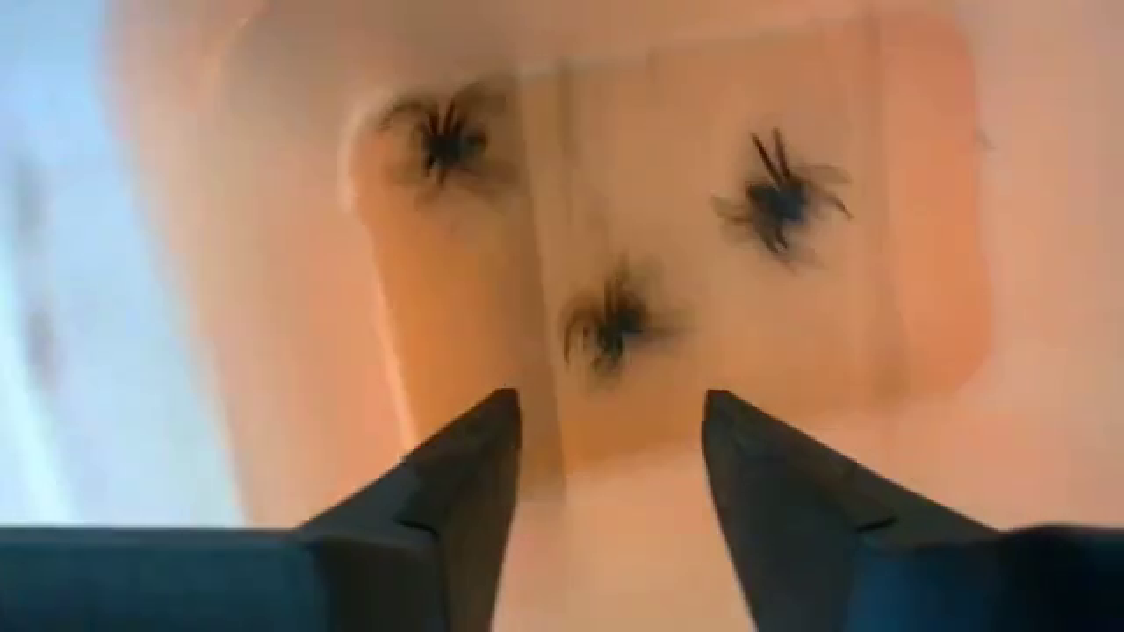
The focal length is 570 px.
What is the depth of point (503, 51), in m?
0.141
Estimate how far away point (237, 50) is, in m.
0.136
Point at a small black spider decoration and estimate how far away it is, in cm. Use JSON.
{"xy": [782, 199], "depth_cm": 15.2}
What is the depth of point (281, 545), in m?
0.035
